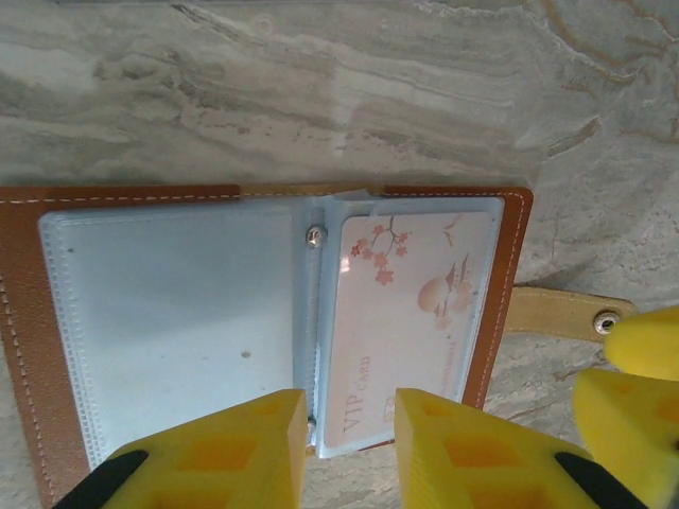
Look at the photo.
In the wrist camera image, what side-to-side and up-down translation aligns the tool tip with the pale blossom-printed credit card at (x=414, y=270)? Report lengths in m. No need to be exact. right by 0.02 m / up by 0.01 m
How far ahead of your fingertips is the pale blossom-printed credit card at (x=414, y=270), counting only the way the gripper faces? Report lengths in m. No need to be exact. 0.05 m
